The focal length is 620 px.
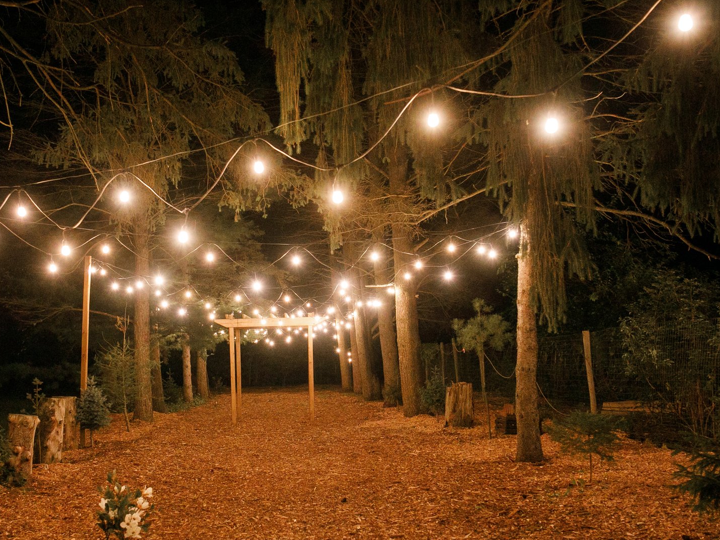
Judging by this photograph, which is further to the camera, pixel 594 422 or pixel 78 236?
pixel 78 236

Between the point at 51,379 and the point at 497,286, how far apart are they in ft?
51.9

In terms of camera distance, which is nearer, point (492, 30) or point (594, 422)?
point (594, 422)

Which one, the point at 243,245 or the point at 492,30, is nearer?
the point at 492,30

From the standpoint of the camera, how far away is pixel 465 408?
35.2 feet

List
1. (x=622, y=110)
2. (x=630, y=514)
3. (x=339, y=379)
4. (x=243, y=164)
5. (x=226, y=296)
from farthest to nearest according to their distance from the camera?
(x=339, y=379)
(x=226, y=296)
(x=622, y=110)
(x=243, y=164)
(x=630, y=514)

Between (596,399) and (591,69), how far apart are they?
215 inches

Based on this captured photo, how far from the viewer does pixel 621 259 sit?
46.0 feet

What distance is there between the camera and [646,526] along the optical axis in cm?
484

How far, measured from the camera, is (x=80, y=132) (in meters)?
7.19

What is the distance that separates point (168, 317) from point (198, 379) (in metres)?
3.97

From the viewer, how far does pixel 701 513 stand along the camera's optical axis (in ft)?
15.6

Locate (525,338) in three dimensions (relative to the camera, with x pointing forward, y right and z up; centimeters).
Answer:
(781, 198, -86)

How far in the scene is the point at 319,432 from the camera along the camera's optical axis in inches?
436

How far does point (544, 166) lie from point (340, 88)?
1.60 meters

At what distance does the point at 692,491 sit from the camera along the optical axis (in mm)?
4399

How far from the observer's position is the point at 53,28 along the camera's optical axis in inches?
262

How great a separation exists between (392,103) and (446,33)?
628 millimetres

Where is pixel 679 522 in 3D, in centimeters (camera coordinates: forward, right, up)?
(486, 237, -191)

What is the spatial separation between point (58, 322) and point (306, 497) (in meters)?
12.7

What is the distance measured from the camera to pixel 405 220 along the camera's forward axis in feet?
37.5

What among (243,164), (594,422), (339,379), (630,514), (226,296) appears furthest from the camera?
(339,379)

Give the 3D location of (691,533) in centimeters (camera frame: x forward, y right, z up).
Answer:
(460, 233, -189)
